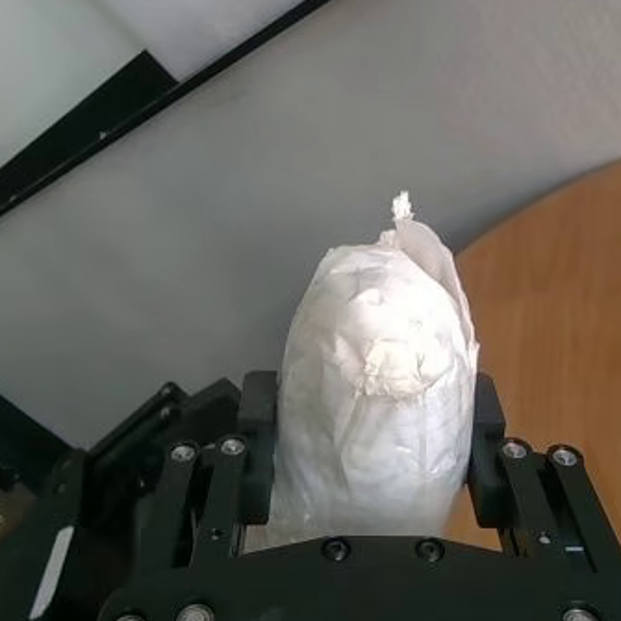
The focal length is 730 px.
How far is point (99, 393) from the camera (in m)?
1.70
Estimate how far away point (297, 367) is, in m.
0.15
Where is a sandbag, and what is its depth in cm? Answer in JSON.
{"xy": [380, 380], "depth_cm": 13.7}
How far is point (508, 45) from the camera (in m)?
0.55
